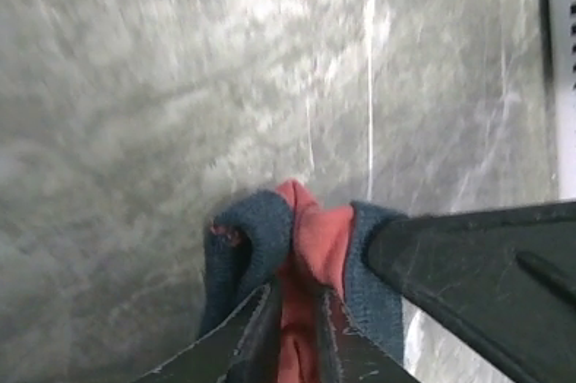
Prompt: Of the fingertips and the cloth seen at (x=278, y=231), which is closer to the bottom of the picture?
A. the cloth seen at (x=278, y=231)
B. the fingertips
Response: B. the fingertips

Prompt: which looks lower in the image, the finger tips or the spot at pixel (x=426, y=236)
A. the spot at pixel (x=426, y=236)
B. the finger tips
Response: B. the finger tips

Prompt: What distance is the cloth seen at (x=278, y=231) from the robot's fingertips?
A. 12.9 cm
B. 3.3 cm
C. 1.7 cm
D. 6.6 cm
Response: C. 1.7 cm

